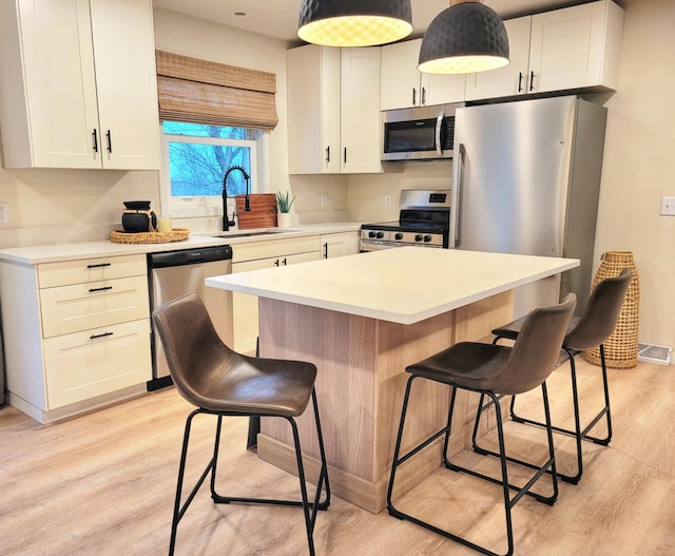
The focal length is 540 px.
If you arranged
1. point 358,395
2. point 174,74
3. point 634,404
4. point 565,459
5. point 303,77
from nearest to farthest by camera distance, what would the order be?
point 358,395, point 565,459, point 634,404, point 174,74, point 303,77

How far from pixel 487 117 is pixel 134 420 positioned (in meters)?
2.93

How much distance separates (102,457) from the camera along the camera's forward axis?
8.16 feet

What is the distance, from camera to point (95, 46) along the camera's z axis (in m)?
3.01

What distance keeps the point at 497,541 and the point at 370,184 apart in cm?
374

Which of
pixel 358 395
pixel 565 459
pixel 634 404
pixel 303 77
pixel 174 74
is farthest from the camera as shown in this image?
pixel 303 77

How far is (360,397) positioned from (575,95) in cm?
281

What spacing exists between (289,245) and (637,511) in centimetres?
269

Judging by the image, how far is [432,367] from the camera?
6.14 feet

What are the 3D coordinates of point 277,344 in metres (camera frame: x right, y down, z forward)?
(-0.25, 0.28, 2.25)

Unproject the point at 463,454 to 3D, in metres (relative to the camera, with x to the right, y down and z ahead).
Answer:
(0.58, 0.81, 2.49)

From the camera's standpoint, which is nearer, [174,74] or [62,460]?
[62,460]

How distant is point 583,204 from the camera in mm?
3707

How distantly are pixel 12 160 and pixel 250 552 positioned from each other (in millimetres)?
2469

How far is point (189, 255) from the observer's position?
3.25m

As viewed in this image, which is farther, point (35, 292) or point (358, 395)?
point (35, 292)

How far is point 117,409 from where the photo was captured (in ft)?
9.91

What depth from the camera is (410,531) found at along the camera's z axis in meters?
1.93

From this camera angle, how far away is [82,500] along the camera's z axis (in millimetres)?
2145

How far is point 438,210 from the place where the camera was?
15.1ft

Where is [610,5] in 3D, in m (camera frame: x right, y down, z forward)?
(1.73, -1.72, 3.43)

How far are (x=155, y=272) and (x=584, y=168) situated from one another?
2838mm
